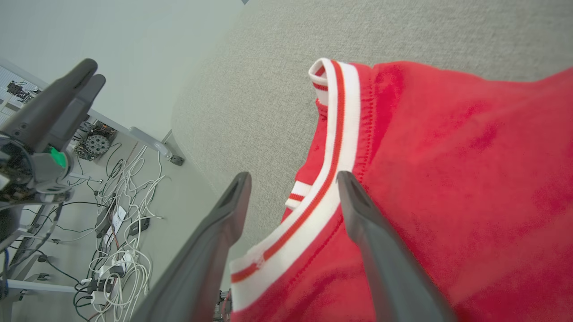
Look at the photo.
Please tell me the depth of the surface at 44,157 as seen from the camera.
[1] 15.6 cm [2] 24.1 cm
[1] 15.6 cm
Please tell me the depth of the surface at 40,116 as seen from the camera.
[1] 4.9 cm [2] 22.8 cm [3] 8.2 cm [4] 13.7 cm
[4] 13.7 cm
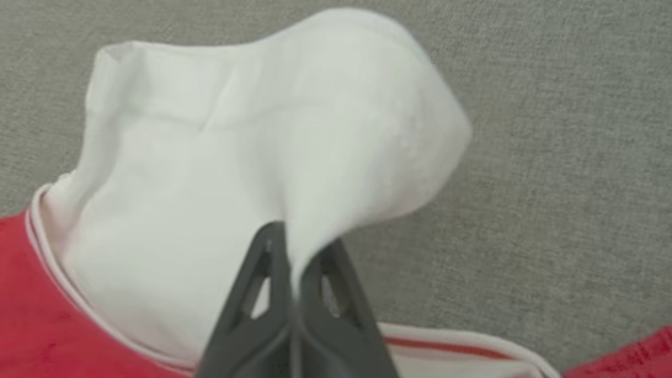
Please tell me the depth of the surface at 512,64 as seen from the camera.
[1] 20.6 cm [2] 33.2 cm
[1] 20.6 cm
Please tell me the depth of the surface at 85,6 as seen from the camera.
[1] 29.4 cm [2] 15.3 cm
[1] 29.4 cm
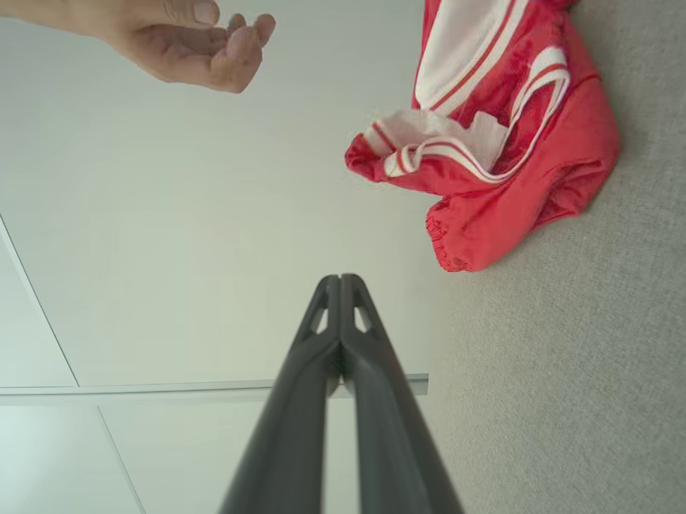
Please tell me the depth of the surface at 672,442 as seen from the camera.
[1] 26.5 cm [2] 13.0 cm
[2] 13.0 cm
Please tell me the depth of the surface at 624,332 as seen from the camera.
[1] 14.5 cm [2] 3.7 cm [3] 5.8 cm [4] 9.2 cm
[1] 14.5 cm
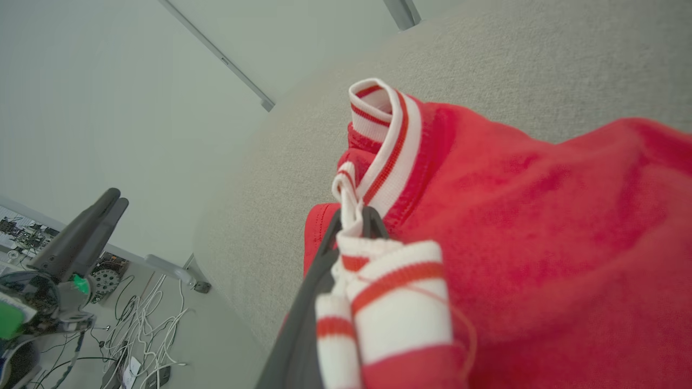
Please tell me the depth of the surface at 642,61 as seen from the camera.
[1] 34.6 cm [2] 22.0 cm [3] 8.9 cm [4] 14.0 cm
[4] 14.0 cm
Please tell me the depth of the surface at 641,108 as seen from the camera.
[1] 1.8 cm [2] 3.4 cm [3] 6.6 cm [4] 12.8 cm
[4] 12.8 cm
